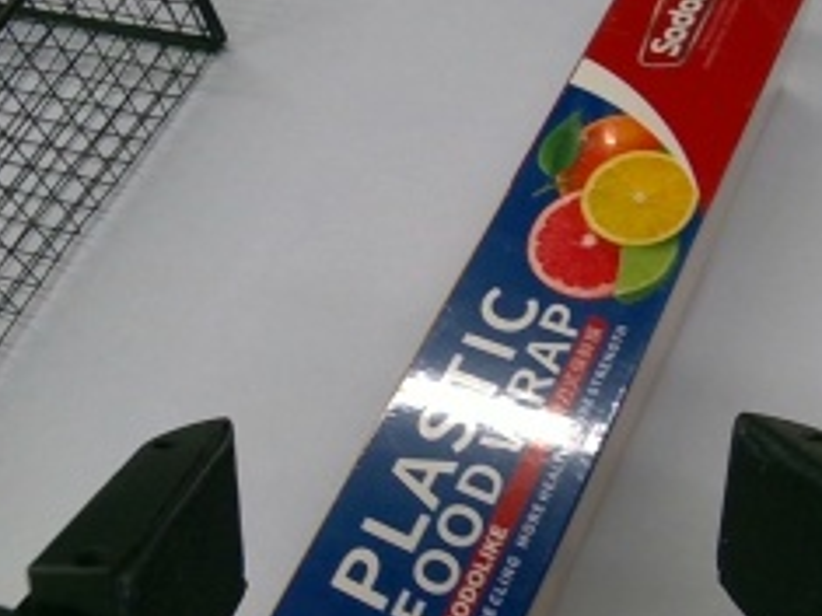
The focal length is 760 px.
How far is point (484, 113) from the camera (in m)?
0.287
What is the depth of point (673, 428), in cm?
22.1
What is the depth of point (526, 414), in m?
0.174
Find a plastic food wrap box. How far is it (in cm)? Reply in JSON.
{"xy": [501, 467], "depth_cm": 17.0}
